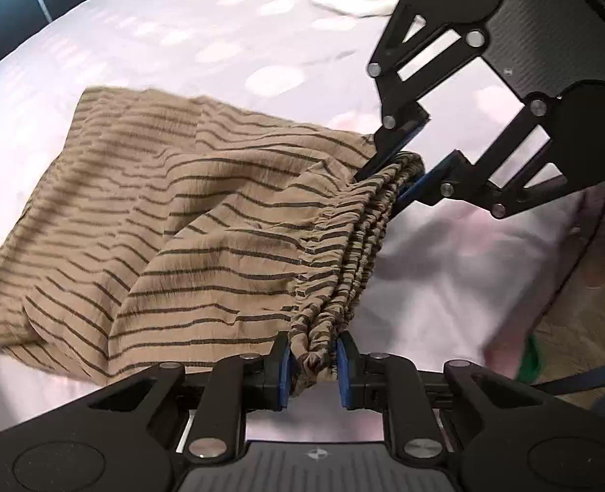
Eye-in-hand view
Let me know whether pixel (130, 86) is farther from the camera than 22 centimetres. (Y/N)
Y.
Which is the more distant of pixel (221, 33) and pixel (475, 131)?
pixel (221, 33)
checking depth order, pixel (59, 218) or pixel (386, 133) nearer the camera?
pixel (386, 133)
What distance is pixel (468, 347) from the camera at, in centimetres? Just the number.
22.7
